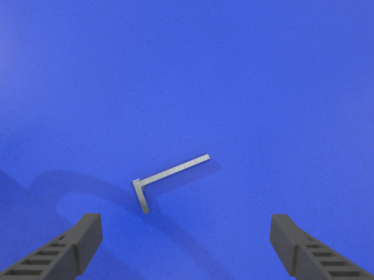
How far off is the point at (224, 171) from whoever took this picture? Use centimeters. 17.4 cm.
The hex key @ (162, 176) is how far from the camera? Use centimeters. 15.7 cm.
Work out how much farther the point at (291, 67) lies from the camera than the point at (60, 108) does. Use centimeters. By about 5.1 cm.
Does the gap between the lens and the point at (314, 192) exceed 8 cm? yes
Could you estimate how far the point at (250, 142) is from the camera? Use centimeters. Its depth is about 18.4 cm.
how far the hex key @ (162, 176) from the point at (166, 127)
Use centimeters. Roughly 4.1 cm in a straight line.
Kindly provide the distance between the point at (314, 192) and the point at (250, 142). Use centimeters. roughly 7.1 cm
